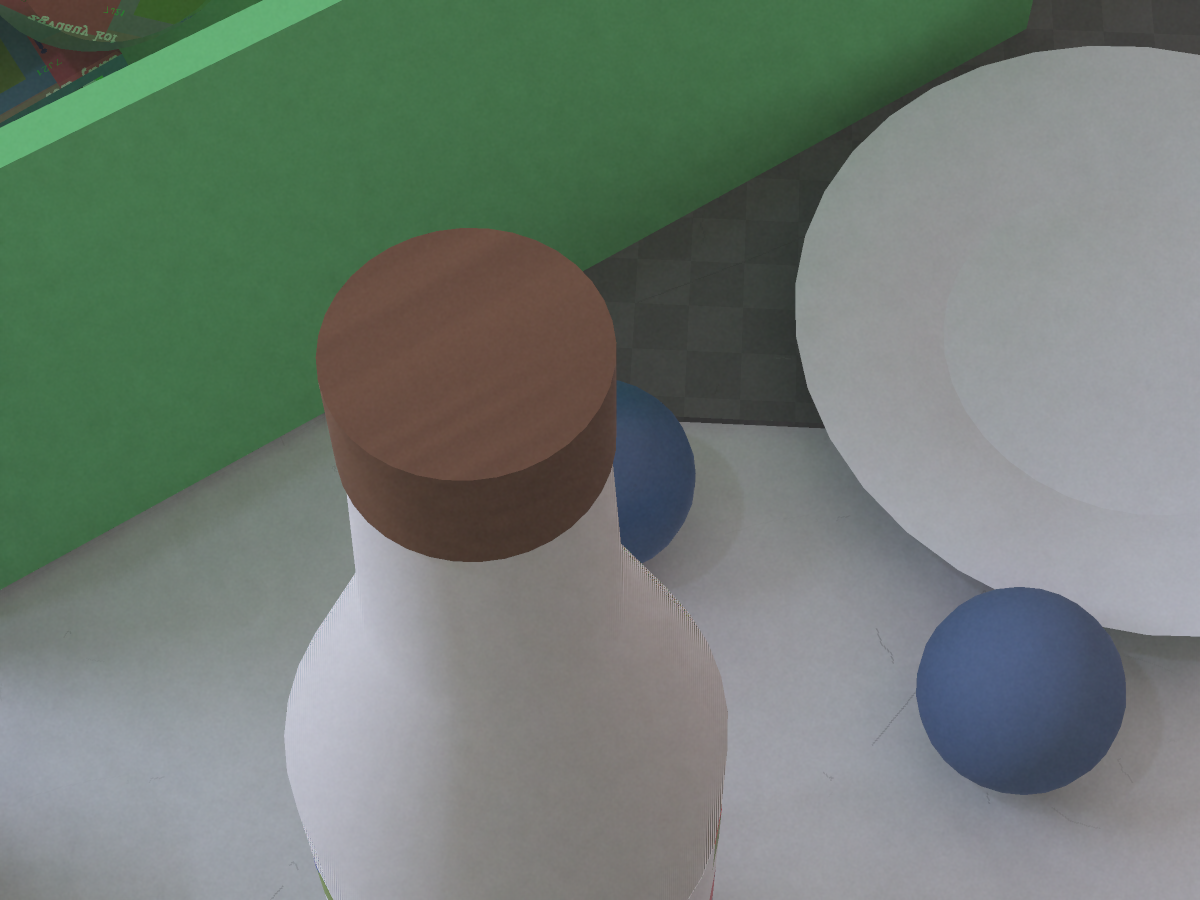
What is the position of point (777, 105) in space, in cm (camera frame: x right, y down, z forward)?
(3.9, -7.6, 50.4)

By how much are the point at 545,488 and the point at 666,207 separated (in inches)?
11.46

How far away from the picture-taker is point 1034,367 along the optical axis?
19.31 inches

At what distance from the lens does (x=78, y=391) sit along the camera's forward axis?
0.434 m

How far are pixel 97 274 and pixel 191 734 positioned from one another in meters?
0.100

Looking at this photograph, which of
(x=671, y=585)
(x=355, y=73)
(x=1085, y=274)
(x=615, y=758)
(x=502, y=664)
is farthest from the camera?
(x=1085, y=274)

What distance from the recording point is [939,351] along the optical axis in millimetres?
492

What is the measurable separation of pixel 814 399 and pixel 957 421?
0.032m

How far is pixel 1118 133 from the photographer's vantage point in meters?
0.515

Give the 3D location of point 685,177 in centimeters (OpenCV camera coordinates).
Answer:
(1.9, -6.1, 50.4)

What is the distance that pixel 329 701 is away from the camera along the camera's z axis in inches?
11.20

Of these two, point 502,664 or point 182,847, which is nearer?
point 502,664

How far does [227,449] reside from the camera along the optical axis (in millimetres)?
480

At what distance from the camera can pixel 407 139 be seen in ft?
1.423

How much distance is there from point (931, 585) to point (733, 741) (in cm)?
5.5

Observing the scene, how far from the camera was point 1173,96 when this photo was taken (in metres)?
0.517

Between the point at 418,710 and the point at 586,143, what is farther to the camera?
the point at 586,143
